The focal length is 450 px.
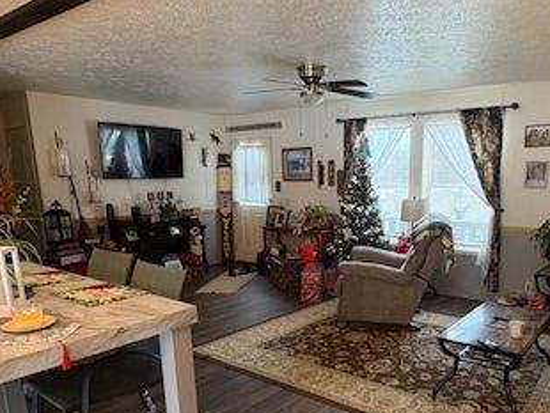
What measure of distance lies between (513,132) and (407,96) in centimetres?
129

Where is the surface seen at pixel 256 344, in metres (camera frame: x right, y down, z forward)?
(-0.14, 1.20, 3.71)

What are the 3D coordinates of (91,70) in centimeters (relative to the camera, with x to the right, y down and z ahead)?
(-153, -112, 442)

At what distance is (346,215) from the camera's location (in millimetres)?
5674

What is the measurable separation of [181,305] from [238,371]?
1.53 metres

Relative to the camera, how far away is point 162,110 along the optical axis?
6815 millimetres

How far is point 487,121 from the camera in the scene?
15.3ft

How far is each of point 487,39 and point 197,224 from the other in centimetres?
476

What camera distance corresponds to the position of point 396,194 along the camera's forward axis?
550 centimetres

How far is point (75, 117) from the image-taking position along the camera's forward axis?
19.7 feet

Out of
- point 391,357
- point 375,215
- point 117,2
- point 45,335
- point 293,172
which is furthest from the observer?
point 293,172

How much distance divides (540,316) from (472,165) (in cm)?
239

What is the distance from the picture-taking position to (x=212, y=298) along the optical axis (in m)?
5.30

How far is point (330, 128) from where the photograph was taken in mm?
6098

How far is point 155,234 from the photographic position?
6.39 metres

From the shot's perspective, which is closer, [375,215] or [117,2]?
[117,2]

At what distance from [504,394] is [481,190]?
8.85 ft

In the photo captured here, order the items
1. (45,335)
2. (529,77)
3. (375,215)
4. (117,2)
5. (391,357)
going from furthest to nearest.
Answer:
(375,215)
(529,77)
(391,357)
(117,2)
(45,335)

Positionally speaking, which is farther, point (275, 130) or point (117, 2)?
point (275, 130)

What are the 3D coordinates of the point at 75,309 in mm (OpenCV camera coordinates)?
(-808, 448, 1944)

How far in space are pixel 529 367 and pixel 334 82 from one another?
289 cm

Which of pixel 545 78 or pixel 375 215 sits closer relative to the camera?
pixel 545 78

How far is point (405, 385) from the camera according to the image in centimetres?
281
